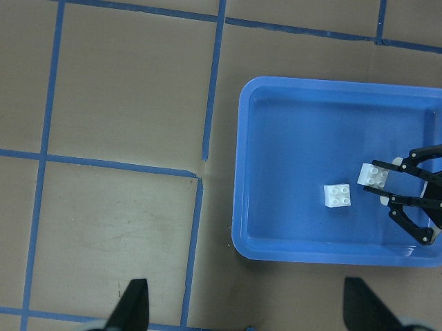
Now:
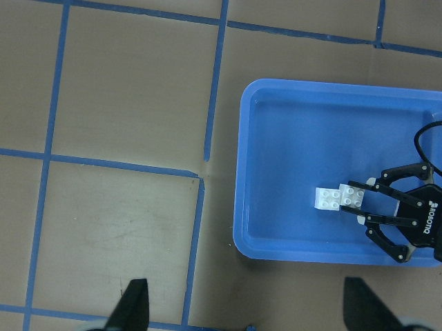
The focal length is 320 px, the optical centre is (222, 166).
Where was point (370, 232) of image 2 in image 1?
moved
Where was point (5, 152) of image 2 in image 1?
[0, 152]
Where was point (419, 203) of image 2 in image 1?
moved
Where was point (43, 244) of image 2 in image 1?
[39, 245]
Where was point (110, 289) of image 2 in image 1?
[108, 291]
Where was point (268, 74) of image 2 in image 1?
[267, 72]
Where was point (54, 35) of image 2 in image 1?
[49, 33]
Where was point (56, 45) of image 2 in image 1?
[52, 43]
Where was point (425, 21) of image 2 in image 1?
[427, 17]
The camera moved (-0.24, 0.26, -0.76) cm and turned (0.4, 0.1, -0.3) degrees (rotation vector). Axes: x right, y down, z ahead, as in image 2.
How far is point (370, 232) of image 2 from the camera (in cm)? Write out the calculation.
Same point in image 1: it moved, so can't triangulate
Depth by eye: about 43.5 cm
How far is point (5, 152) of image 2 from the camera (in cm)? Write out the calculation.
Same point in image 1: (0, 152)
Lens distortion: small
With the camera's turn undone = (0, 152) rotated by (-0.4, -0.1, 0.3) degrees = (-1, 153)
Shift in x = -1 - 5 = -6 px, too small to triangulate
Depth by eye: about 48.5 cm
